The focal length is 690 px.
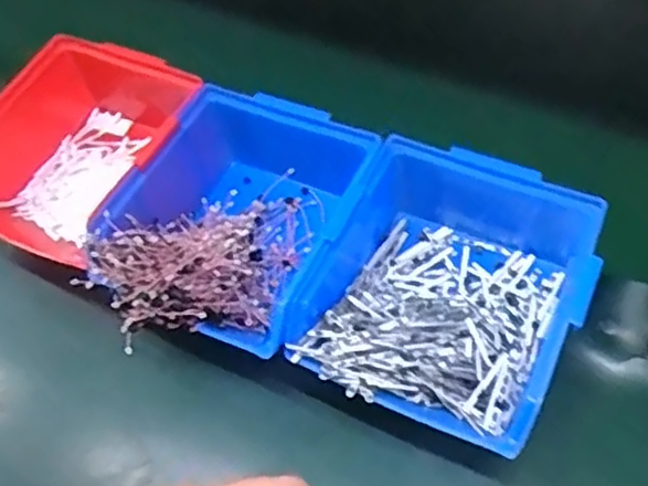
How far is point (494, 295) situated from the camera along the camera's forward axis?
389 mm

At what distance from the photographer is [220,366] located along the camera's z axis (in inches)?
15.20

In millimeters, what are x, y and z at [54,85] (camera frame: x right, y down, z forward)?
(-179, -104, 461)

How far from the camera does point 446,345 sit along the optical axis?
1.147 feet

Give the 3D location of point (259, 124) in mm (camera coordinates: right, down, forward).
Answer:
(-42, -78, 456)

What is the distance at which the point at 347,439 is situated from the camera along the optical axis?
0.37 metres

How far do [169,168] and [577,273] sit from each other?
233 millimetres

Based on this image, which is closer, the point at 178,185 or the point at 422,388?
the point at 422,388

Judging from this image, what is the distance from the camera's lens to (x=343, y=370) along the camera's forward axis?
333 mm

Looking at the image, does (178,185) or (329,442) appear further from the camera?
(178,185)

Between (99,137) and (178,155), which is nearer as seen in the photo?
(178,155)

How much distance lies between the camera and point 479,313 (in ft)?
1.25

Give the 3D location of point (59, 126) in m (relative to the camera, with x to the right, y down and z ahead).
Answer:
(-0.187, -0.082, 0.492)

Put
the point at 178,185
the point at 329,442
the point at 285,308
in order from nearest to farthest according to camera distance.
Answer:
1. the point at 285,308
2. the point at 329,442
3. the point at 178,185

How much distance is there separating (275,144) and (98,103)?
0.451 feet

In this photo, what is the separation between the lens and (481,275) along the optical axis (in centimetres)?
39.7

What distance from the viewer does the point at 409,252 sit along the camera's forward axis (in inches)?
16.26

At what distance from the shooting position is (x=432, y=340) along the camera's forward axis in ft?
1.15

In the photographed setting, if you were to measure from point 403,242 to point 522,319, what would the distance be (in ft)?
0.27

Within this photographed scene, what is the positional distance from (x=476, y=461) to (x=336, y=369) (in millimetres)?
93

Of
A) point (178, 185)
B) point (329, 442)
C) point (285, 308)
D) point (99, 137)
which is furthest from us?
point (99, 137)

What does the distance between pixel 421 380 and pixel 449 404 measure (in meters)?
0.02

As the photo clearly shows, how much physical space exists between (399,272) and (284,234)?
0.07 meters
